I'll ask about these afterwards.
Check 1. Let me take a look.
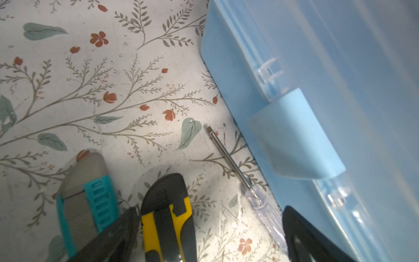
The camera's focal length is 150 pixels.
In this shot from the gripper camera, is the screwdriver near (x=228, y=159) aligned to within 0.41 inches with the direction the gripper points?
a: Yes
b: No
b
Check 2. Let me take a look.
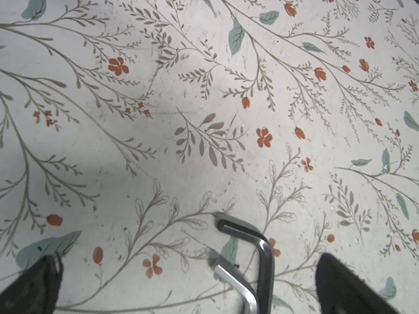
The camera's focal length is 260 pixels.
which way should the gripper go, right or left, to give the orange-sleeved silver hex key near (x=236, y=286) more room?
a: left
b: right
a
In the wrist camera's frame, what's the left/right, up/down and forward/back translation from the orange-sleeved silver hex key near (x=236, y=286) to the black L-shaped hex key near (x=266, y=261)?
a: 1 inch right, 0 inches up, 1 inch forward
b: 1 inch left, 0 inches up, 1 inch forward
a
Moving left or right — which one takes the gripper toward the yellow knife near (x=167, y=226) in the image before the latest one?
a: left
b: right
a
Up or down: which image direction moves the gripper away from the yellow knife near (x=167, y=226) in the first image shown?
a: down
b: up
b
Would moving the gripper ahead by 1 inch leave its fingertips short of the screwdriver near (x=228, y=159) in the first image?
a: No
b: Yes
b
